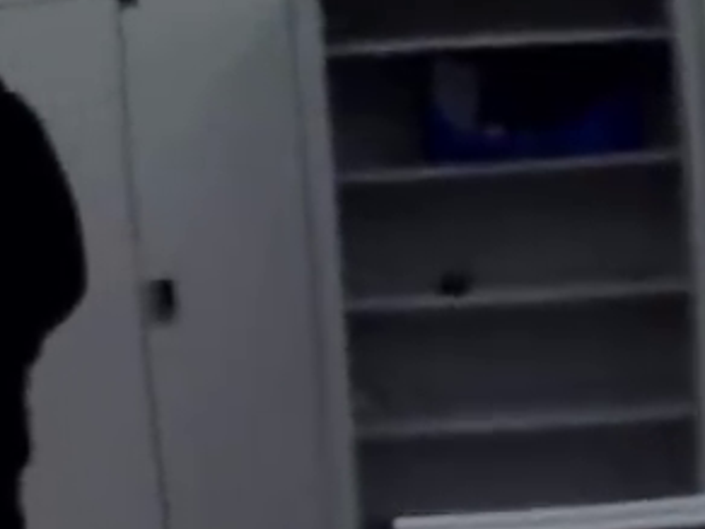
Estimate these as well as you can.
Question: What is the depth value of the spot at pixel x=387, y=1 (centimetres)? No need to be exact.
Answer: 363 cm

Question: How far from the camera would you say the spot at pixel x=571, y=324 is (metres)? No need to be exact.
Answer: 3.76 m

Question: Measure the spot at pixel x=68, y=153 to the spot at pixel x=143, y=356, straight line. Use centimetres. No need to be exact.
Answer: 58 cm

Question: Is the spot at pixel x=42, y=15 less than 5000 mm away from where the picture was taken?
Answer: Yes

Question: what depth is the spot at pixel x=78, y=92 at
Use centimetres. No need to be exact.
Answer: 347 cm

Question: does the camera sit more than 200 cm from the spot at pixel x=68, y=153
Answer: Yes

